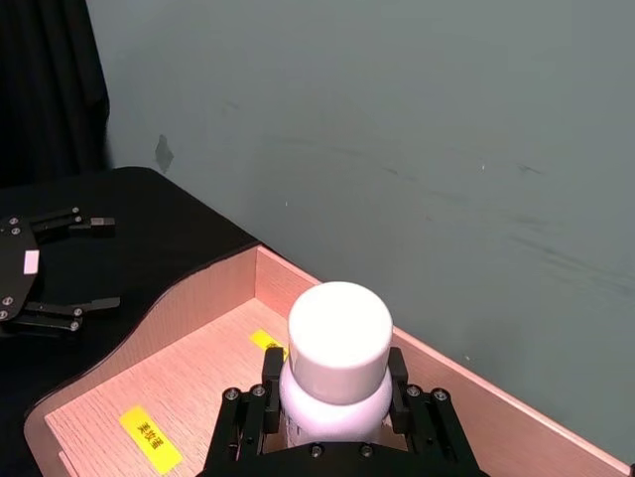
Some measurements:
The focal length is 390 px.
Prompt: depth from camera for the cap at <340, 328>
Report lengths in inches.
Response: 4.8 inches

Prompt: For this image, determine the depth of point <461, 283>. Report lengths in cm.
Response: 38.8 centimeters

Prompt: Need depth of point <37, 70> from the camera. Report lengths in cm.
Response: 75.9 centimeters

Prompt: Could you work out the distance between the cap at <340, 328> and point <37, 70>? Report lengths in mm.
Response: 916 millimeters

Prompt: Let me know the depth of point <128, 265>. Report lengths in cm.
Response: 51.0 centimeters

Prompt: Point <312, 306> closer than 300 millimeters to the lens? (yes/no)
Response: Yes

